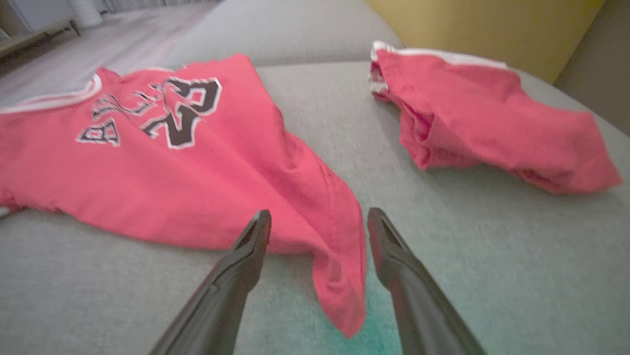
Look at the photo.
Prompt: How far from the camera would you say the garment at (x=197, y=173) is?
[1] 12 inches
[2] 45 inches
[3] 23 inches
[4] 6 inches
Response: 4

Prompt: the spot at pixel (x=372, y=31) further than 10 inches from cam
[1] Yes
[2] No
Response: 1

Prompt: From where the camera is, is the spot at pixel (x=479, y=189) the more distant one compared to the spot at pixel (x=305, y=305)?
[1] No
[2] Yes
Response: 2

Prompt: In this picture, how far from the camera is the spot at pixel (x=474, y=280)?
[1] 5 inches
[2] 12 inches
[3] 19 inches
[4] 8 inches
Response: 1

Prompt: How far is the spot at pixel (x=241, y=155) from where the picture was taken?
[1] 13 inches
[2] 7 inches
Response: 2

